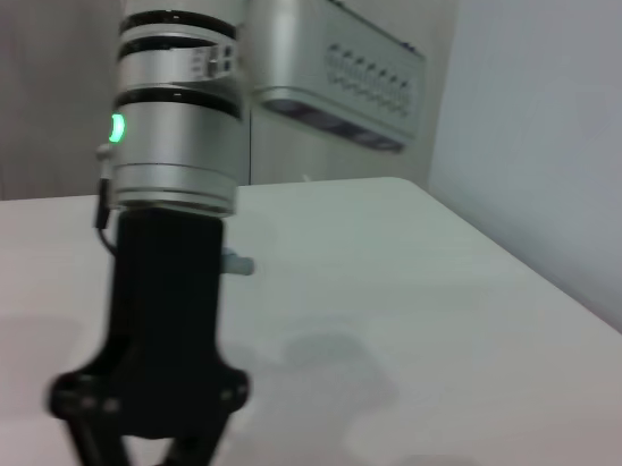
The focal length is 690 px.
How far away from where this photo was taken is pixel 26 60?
5.498 ft

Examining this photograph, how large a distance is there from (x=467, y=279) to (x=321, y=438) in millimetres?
262

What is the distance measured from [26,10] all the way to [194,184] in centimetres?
156.6

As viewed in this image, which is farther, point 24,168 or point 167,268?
point 24,168

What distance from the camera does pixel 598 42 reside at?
2.045ft

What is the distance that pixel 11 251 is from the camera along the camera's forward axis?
626mm

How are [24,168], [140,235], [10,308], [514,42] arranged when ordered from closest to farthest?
1. [140,235]
2. [10,308]
3. [514,42]
4. [24,168]

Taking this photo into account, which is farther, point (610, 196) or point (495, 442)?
point (610, 196)

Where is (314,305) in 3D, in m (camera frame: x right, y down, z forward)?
(0.003, 0.061, 0.578)

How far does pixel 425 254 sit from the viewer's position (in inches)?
26.79

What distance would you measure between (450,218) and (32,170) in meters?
1.33

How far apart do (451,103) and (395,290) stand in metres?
0.33

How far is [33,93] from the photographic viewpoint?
1.71 m

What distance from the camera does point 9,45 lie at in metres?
1.64

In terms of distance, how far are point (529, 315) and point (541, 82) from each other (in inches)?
9.96

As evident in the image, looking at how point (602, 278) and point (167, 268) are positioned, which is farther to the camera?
point (602, 278)

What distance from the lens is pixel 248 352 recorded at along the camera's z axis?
51.1cm

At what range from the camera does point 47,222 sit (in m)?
0.68

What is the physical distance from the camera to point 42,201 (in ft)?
2.38

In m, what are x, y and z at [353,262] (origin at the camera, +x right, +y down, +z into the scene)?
(0.041, 0.028, 0.654)

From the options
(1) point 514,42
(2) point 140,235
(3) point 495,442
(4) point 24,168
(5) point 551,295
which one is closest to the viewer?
(2) point 140,235

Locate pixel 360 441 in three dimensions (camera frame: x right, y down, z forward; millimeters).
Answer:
(31, 131, 435)

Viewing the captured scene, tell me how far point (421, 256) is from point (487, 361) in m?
0.17
